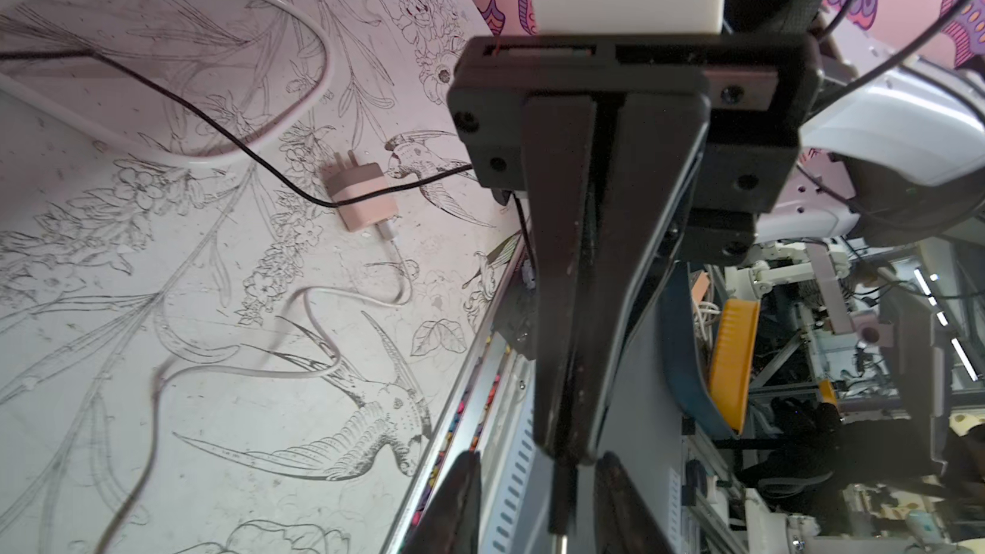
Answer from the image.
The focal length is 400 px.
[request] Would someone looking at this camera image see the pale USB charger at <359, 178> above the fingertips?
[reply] Yes.
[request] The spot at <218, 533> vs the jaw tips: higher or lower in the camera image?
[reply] The spot at <218, 533> is lower in the camera image.
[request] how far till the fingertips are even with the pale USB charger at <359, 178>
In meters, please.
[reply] Approx. 0.25 meters.
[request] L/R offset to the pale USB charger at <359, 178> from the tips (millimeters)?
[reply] Best guess: 147 millimeters left.
